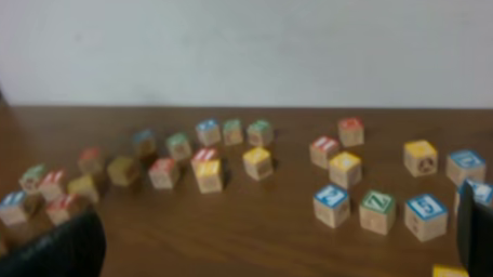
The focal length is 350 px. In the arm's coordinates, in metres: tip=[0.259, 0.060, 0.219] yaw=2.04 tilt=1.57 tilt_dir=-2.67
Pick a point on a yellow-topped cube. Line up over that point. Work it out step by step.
Yellow-topped cube: at (421, 160)
Spot straight below the gripper: below the picture
Gap right in the picture ≈ 0.149 m
Gap up in the picture ≈ 0.300 m
Picture right, in the arm's axes = (cos(yaw), sin(yaw)) = (cos(2.04), sin(2.04)) = (-0.452, 0.892)
Picture up, in the arm's axes = (-sin(yaw), cos(yaw)) = (-0.892, -0.452)
Move = gap right × picture right + gap up × picture up = 0.149 × (-0.452, 0.892) + 0.300 × (-0.892, -0.452) = (-0.335, -0.003) m
New position = tip + move = (0.259, 0.060) + (-0.335, -0.003) = (-0.076, 0.057) m
Distance to move = √((-0.335)² + (-0.003)²) = 0.335 m
Lined up before moving (within 0.02 m)? 0.335 ≥ 0.02, so no
